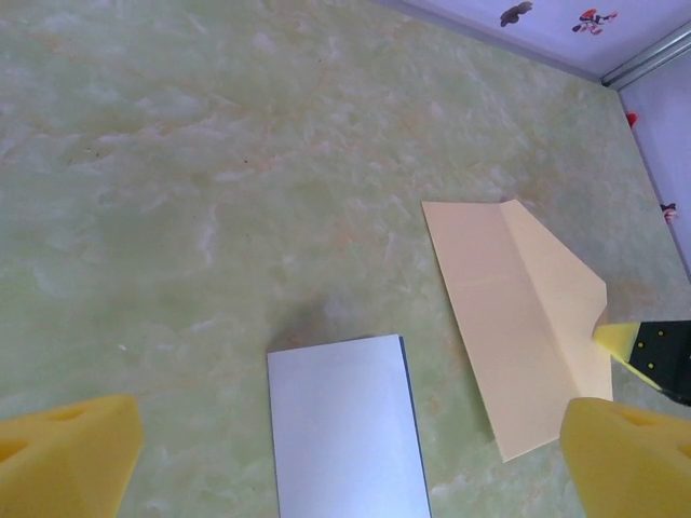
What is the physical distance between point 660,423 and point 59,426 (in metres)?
0.109

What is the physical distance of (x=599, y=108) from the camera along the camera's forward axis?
65.5 centimetres

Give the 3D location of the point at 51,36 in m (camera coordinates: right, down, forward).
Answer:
(-0.179, -0.135, 0.255)

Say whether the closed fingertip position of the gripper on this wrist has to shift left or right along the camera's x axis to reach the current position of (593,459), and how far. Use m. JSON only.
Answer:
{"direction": "right", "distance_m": 0.048}

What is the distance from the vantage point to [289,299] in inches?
11.27

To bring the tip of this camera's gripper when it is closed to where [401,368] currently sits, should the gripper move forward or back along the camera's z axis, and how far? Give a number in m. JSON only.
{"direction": "forward", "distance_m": 0.143}

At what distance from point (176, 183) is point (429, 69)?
30.6 centimetres

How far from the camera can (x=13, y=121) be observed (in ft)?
0.758

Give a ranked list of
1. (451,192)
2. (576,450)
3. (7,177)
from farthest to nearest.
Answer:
(451,192) > (7,177) > (576,450)

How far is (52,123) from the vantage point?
0.791 feet

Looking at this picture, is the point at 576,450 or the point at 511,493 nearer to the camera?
the point at 576,450

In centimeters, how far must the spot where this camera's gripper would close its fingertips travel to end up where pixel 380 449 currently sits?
16.0

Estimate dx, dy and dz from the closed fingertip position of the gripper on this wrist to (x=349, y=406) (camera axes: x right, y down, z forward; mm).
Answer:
(1, 55, 147)

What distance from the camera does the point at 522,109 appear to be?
1.724ft

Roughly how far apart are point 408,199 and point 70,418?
0.324 m

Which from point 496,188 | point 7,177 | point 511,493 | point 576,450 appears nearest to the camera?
point 576,450

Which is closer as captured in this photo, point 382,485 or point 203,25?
point 382,485

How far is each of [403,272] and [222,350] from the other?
15.7 centimetres

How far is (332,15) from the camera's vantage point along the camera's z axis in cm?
39.3

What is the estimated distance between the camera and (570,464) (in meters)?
0.092

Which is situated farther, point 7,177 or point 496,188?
point 496,188

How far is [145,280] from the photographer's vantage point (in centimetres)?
24.2

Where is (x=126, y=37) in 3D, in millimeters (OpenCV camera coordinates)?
(-146, -148, 280)

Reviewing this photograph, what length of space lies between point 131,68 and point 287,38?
0.448 ft

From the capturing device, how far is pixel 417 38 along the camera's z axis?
0.453m

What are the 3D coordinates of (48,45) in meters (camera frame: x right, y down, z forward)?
(-0.179, -0.128, 0.252)

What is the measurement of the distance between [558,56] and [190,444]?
0.704 meters
